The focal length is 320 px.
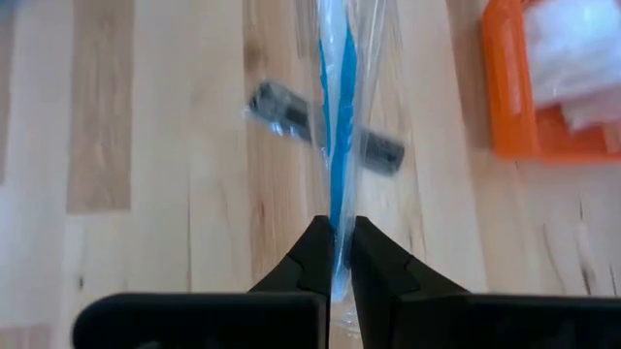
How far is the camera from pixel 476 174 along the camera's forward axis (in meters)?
0.25

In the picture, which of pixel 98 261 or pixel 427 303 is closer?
pixel 427 303

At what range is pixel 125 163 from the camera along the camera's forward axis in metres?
0.24

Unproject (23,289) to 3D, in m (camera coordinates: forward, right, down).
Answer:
(0.219, -0.201, 0.080)

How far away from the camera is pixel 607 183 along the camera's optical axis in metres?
0.25

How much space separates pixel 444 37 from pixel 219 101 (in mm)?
195

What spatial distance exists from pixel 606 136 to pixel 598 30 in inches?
3.38

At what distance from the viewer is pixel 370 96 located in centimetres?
24.5

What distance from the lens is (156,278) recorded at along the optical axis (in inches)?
8.86

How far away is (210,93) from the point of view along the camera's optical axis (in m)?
0.25

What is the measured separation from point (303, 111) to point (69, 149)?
17.9 cm

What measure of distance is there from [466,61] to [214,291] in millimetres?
271

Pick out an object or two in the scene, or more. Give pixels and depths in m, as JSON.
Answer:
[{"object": "blue core", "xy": [338, 145], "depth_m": 0.089}]

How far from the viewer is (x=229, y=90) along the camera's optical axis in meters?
0.25

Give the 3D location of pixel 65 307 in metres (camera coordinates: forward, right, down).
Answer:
(0.219, -0.172, 0.093)

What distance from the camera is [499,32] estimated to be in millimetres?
231

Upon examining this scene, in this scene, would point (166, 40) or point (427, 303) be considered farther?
point (166, 40)

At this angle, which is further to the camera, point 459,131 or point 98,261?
point 459,131
